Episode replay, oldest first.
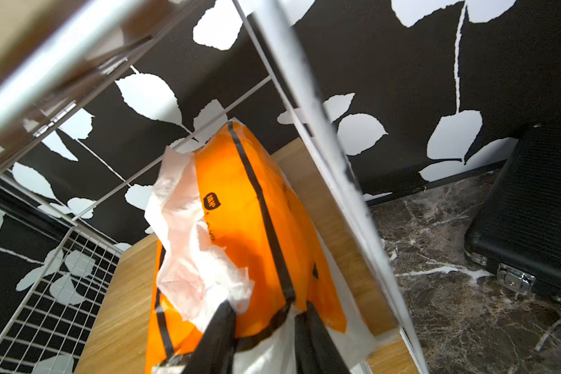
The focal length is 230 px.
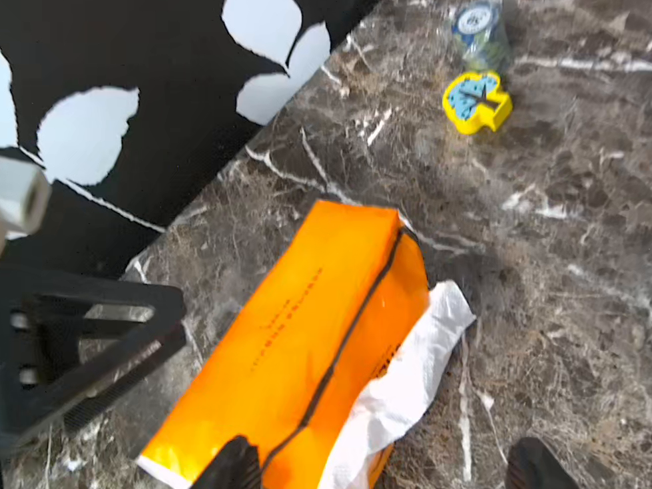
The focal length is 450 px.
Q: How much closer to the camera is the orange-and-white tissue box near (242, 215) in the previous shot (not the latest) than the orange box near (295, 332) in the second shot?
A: 10.4 centimetres
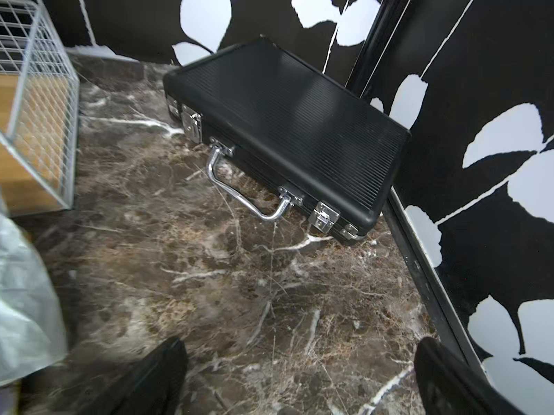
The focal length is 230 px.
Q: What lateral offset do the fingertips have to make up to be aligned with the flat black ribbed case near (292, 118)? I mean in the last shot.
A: Left: 0.9 centimetres
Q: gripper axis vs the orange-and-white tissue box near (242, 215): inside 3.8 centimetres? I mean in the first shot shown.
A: Yes
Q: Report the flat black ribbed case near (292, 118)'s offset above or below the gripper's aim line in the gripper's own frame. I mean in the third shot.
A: Up: 5.6 centimetres
